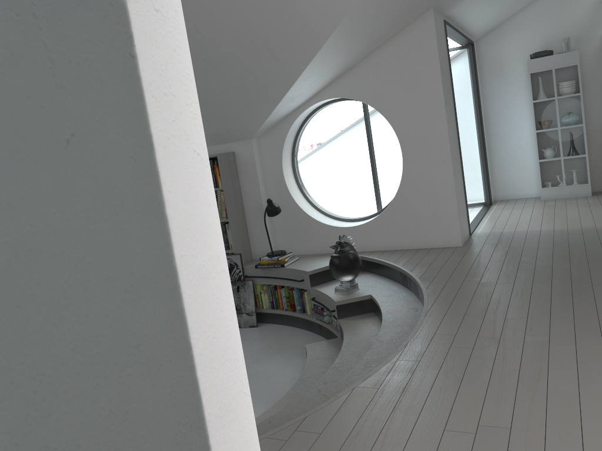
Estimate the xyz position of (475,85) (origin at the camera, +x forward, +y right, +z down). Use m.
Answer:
(7.53, 2.53, -1.80)

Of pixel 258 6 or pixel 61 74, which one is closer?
pixel 61 74

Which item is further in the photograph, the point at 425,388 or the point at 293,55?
the point at 293,55

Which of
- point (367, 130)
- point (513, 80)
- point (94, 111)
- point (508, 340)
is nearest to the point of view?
point (94, 111)

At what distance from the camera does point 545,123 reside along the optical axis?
2704 cm

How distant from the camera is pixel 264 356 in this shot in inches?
203

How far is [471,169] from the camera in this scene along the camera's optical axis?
1133 inches

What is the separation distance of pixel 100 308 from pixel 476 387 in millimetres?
2202

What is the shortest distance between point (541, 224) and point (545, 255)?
142 centimetres

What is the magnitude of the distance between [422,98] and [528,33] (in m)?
3.26

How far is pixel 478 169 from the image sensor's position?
28.7 meters

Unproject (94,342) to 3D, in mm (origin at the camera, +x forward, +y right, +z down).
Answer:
(801, -317, 203)

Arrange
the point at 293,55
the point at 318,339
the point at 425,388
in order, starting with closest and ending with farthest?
the point at 425,388
the point at 293,55
the point at 318,339

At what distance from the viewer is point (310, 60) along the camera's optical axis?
476cm

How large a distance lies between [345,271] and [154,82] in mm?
4112

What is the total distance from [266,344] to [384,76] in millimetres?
3090

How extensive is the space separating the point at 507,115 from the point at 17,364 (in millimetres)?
8112

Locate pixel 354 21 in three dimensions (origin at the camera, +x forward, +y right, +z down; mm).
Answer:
(4406, 450, -1595)

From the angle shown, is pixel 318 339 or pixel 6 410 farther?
pixel 318 339

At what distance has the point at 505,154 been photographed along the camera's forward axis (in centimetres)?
795

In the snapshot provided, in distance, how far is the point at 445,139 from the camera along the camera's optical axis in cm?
535

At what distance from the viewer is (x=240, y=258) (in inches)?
242

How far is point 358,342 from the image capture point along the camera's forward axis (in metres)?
4.23
